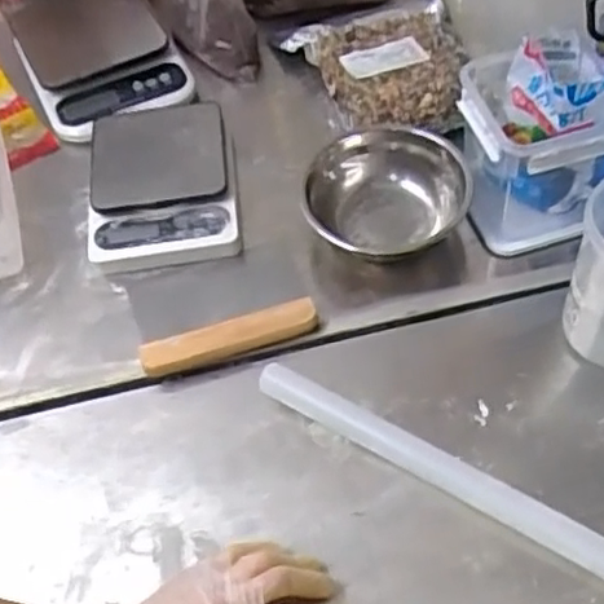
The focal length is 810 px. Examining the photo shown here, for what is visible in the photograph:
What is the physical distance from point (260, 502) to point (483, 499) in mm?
168

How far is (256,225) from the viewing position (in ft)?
2.481

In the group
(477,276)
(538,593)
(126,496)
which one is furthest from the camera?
(477,276)

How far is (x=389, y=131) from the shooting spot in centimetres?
76.2

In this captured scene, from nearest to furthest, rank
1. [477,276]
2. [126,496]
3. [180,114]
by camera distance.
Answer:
[126,496], [477,276], [180,114]

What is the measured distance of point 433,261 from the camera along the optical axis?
2.391 ft

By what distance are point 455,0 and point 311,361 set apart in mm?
423

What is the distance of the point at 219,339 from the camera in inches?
26.84

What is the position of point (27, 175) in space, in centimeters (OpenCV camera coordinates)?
(-27.3, -12.2, 86.6)

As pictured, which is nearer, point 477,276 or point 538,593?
point 538,593

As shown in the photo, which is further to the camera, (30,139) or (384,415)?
(30,139)

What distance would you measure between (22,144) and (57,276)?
194mm

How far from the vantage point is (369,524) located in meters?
0.583

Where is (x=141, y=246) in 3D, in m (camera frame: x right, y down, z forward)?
(-0.141, -0.046, 0.748)

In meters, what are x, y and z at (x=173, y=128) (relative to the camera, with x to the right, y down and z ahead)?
(-0.121, -0.163, 0.829)

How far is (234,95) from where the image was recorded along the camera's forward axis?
92.3 centimetres

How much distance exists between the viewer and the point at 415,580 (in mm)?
561

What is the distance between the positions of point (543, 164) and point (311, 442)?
281 millimetres

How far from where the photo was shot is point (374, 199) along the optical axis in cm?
76.9

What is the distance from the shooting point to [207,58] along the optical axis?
2.940ft

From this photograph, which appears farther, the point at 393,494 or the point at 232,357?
the point at 232,357

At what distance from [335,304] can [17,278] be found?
29.0 cm

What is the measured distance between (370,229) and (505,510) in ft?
1.013
